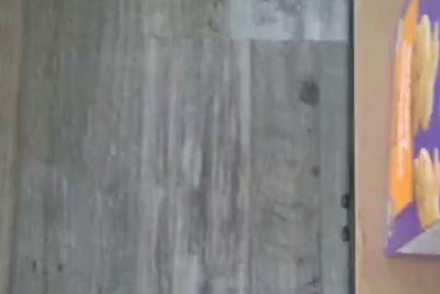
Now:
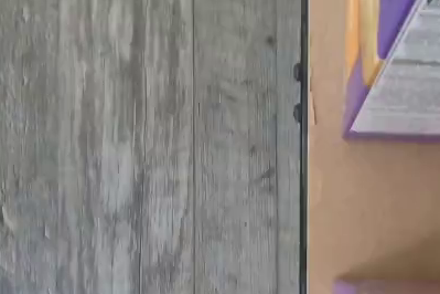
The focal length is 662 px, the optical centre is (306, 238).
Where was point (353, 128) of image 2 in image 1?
[399, 250]
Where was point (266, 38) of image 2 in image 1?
[311, 169]
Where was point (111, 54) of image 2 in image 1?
[184, 183]
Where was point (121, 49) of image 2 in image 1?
[192, 178]
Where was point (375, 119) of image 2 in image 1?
[419, 246]
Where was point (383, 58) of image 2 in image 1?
out of view
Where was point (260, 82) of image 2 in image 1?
[306, 205]
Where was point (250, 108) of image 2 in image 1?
[298, 227]
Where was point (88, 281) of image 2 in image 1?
out of view
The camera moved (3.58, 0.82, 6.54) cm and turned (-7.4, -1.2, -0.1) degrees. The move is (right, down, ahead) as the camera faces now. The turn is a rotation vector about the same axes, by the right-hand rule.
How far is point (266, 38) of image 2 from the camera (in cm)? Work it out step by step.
In image 1: (311, 169)
Lens distortion: small
Corrected for the turn = (311, 169) rotated by (7.4, 1.2, 0.1) degrees = (325, 81)
Shift in x = 325 - 266 = 59 px
Pixels from centre = 325 - 306 = 19 px
Depth = (focal length × move right - pixels from centre × move ahead) / shift = (662 × 3.58 - 19 × 6.54) / 59 = (2369.96 - 124.26) / 59 = 2245.7 / 59 = 38.1 cm
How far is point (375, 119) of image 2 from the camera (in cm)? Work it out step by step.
In image 1: (419, 246)
Lens distortion: small
Corrected for the turn = (419, 246) rotated by (7.4, 1.2, 0.1) degrees = (434, 160)
Shift in x = 434 - 375 = 59 px
Pixels from centre = 434 - 306 = 128 px
Depth = (focal length × move right - pixels from centre × move ahead) / shift = (662 × 3.58 - 128 × 6.54) / 59 = (2369.96 - 837.12) / 59 = 1532.84 / 59 = 26.0 cm
